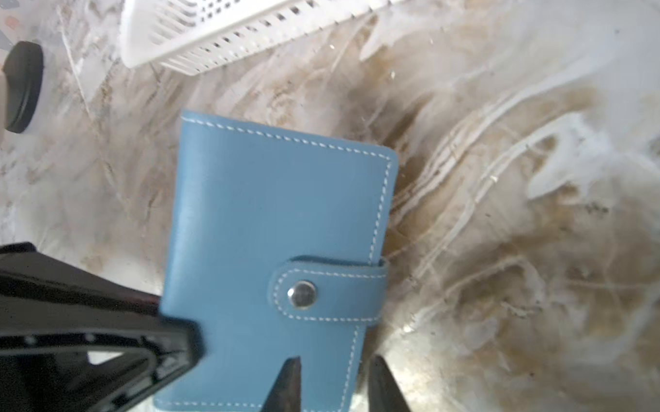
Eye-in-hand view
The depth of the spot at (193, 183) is 10.5 centimeters.
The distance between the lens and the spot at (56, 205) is 34.7 centimeters.
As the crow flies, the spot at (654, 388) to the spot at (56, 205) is 45.9 centimeters.
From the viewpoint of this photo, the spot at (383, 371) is 8.7 centimeters away.
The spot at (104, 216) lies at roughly 28.6 centimeters from the camera.
